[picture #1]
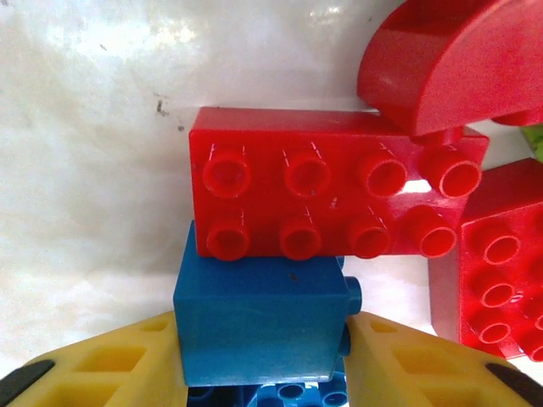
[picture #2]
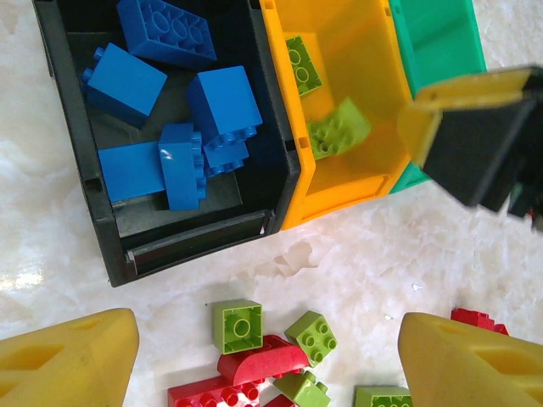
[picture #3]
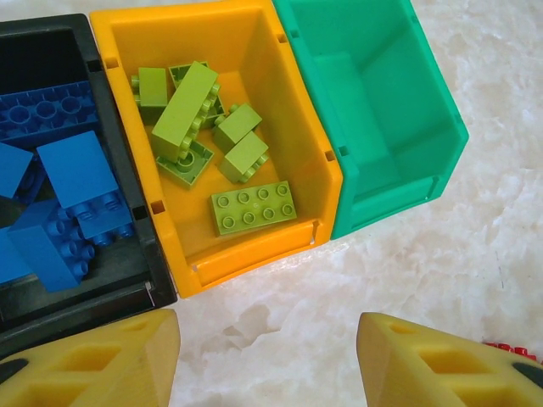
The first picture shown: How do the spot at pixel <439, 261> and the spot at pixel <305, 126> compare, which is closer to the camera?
the spot at pixel <305, 126>
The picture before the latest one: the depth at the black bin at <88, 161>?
15.2 centimetres
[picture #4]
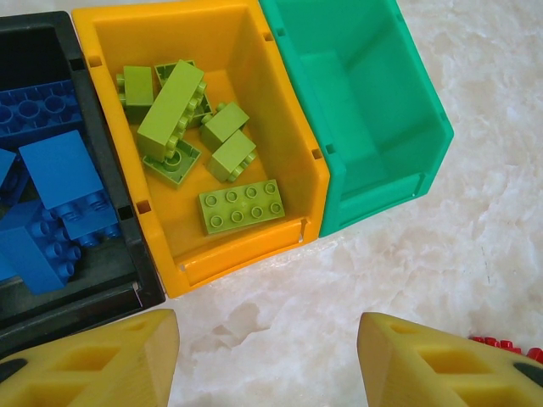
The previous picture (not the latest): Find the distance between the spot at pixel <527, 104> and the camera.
40.5 centimetres
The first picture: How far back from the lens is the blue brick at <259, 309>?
7.4 centimetres
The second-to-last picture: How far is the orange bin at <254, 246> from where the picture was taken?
23.0 centimetres
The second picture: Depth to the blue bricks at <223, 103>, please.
20.0 centimetres
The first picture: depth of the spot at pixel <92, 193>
9.1 centimetres
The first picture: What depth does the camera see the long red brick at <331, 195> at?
7.3 centimetres
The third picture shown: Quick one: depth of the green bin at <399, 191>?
27.3 centimetres
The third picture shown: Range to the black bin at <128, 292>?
20.3 centimetres
